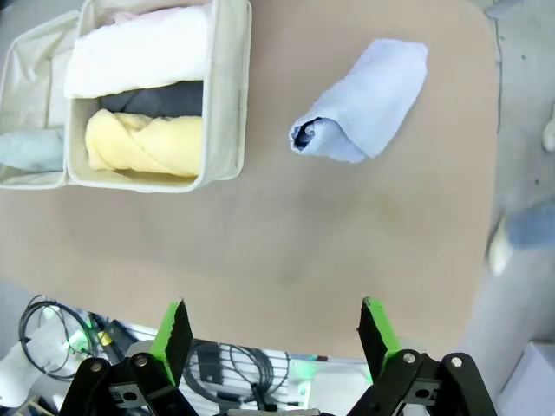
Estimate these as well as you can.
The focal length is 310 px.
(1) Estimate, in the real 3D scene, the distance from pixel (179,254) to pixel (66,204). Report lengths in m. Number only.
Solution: 0.279
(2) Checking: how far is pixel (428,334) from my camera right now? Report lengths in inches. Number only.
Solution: 18.3
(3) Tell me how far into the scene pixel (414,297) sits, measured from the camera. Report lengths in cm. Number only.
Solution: 45.6
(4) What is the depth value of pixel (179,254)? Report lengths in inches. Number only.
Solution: 19.9
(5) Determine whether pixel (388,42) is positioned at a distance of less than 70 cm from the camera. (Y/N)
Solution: Y.
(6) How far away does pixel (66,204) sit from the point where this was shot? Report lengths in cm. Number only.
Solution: 53.5
